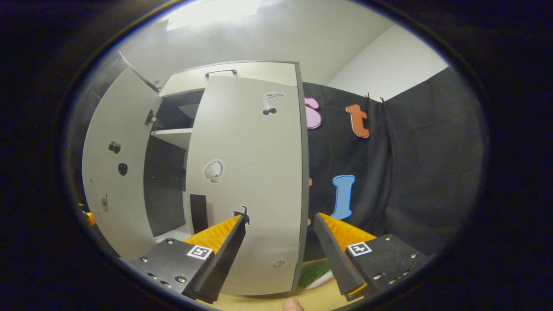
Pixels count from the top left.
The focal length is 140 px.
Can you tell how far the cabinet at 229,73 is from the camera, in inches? 14.7 in
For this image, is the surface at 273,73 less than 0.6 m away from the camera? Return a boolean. true
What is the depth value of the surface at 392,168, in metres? 0.725 m
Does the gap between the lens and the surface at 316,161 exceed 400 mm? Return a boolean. true
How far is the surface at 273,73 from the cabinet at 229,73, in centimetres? 15.2 cm
